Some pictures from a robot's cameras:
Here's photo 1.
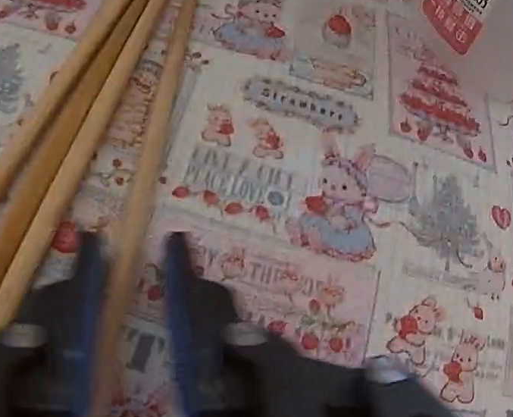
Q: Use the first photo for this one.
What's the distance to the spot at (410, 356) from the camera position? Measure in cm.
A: 13.8
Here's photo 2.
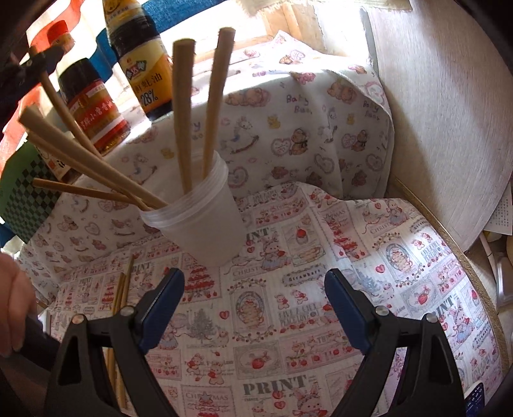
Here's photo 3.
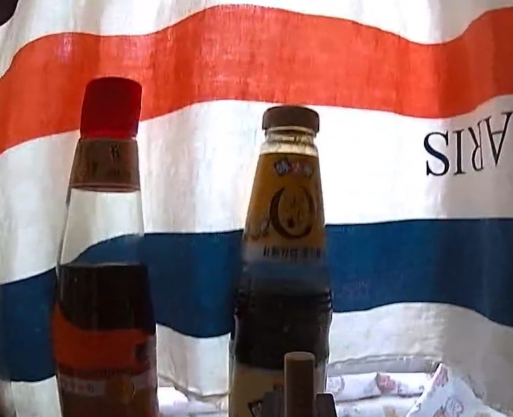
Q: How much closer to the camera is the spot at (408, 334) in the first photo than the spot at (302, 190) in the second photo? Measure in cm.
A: 10.2
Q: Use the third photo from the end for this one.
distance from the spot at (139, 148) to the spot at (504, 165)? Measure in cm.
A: 15.0
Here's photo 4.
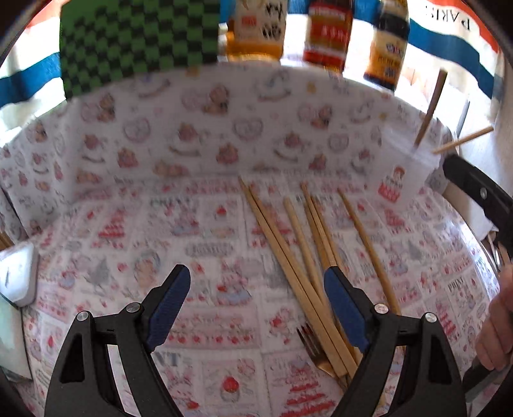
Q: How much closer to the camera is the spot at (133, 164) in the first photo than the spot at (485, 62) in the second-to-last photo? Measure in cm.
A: 8.9
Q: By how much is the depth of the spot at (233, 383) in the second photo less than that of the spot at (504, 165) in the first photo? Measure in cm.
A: 5.6
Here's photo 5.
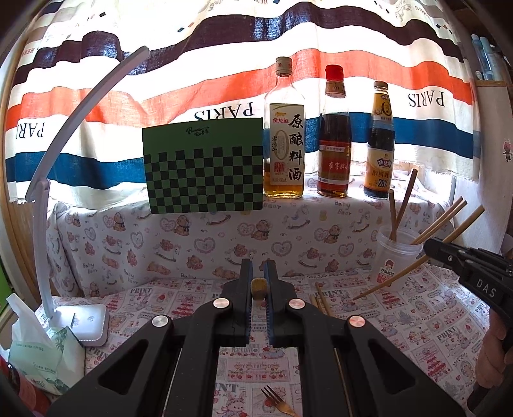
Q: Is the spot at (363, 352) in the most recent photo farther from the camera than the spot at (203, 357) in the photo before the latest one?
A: No.
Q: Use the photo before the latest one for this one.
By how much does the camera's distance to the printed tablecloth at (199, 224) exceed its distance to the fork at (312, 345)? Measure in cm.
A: 7.6
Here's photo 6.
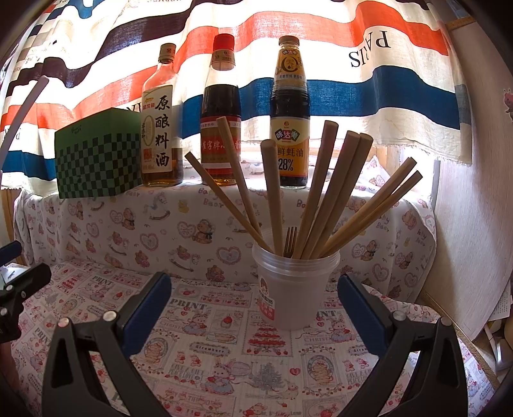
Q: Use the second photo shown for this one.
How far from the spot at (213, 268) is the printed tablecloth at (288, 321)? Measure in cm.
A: 10.5
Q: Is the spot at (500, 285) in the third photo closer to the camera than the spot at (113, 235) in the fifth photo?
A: Yes.
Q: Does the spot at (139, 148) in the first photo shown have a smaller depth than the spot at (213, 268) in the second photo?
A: Yes.
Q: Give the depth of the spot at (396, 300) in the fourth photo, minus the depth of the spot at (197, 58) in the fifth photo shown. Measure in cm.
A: -10.7
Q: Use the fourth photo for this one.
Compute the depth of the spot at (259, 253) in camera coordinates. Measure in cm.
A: 17.6
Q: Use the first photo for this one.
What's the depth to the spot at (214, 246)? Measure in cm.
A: 13.8
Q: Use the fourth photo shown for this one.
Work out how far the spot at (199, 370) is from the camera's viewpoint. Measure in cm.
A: 10.0
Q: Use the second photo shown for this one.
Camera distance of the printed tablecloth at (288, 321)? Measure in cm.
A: 15.5
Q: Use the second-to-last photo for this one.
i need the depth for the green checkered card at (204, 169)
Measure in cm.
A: 25.9
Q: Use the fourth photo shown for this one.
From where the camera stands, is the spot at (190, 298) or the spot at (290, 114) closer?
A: spot at (190, 298)
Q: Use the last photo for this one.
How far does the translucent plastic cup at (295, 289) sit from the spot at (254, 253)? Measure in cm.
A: 5.6
